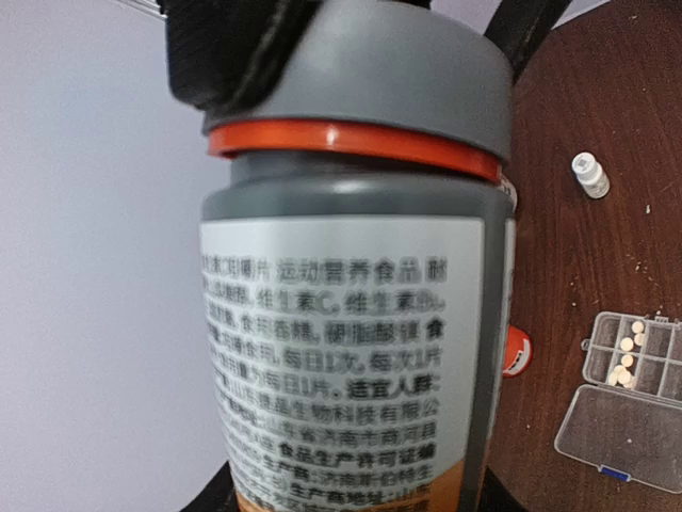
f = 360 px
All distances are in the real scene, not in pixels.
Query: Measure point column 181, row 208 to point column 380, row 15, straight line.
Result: 600 millimetres
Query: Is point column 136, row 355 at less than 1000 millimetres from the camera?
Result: yep
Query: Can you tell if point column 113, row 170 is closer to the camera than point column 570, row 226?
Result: nope
